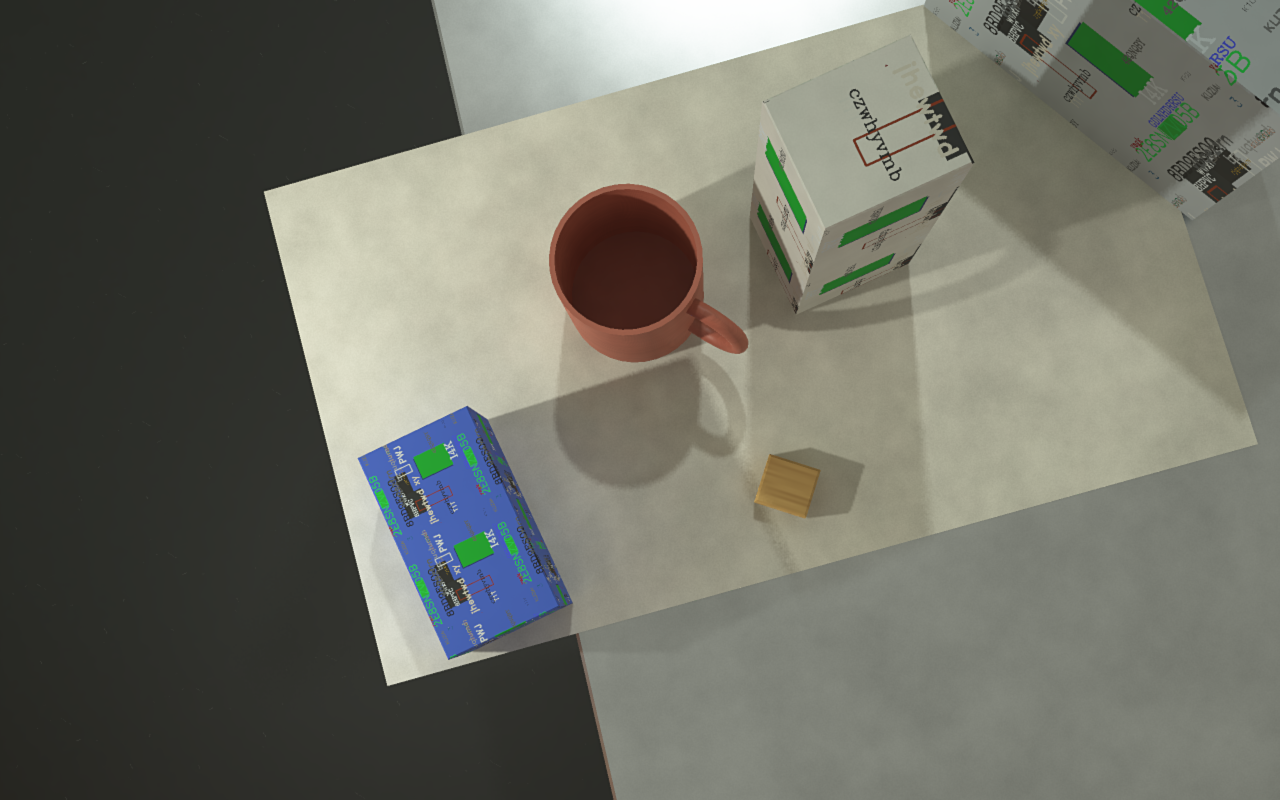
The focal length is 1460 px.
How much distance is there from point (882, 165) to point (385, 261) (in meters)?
0.36

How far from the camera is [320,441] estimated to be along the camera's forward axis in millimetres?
1842

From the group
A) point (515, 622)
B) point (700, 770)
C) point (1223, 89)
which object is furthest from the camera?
point (700, 770)

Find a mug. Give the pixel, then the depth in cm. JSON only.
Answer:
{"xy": [635, 275], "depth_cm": 89.0}

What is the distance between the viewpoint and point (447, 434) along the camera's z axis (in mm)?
811

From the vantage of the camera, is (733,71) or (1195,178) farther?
(733,71)

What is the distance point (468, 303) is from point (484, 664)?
985 millimetres

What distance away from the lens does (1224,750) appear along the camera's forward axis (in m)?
0.85

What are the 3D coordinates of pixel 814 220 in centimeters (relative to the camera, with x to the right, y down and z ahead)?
(8.1, -8.3, 67.8)

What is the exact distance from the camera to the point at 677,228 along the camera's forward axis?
83.7cm

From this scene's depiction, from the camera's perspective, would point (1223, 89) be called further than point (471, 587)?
No

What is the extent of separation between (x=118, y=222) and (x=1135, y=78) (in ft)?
4.75

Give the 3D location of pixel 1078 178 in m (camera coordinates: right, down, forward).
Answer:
(0.266, -0.134, 0.888)

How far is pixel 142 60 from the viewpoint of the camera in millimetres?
1910

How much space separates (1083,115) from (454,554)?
44.9 centimetres

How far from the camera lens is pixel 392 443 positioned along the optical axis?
0.81 meters

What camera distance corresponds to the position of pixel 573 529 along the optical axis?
0.88m

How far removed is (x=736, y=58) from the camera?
2.975 feet
